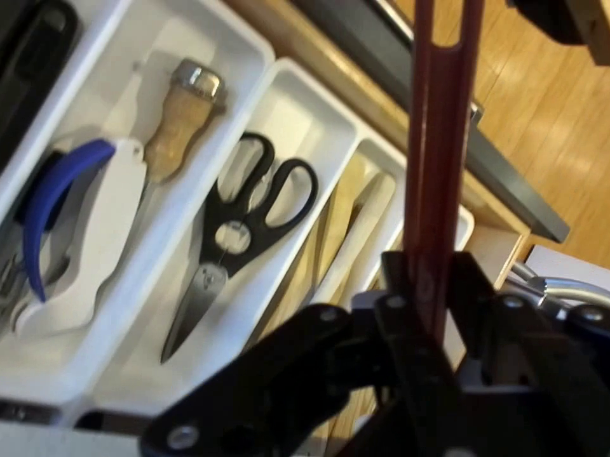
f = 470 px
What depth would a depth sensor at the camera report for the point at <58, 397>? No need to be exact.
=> 33 cm
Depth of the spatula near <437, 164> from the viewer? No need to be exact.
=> 14 cm
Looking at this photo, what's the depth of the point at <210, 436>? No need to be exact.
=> 8 cm
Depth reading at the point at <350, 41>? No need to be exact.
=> 28 cm
